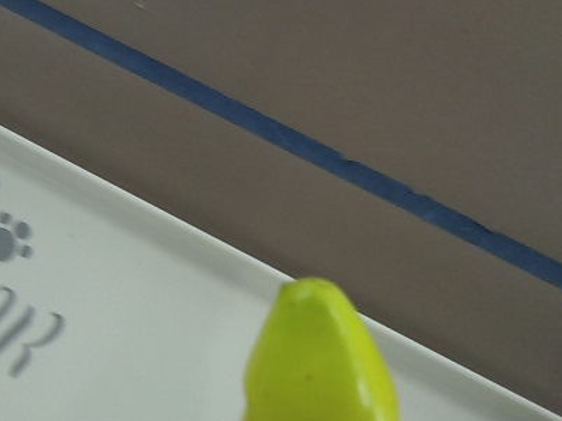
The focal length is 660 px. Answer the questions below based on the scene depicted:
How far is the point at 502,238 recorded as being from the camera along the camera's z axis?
0.903ft

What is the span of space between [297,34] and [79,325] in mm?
155

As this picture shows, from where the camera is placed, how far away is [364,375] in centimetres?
13.9

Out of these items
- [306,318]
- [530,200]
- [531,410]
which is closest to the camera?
[306,318]

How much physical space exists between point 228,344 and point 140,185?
0.076 m

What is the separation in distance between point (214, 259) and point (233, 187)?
32 mm

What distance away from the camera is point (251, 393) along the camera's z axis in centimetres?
14.8

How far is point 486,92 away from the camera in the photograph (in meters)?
0.289

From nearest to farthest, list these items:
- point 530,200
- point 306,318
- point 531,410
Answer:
point 306,318 → point 531,410 → point 530,200

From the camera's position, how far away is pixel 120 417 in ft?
0.821

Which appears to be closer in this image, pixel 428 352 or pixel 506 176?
pixel 428 352

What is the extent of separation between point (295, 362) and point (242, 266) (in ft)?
0.397

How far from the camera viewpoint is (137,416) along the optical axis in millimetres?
251

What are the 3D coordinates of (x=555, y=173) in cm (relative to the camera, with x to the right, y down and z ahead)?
(11.6, -1.5, 28.2)

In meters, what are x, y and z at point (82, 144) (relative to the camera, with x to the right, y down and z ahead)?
(-0.084, -0.028, 0.275)

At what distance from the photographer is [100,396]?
252 millimetres

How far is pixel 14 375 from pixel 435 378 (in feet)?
0.541

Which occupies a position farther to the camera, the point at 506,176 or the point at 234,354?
the point at 506,176

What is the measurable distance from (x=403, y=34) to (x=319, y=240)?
0.328 ft

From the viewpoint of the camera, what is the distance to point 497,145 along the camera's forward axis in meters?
0.284

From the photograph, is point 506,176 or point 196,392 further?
point 506,176

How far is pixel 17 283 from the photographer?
0.259m

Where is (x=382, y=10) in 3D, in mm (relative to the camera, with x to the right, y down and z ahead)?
(45, -89, 295)
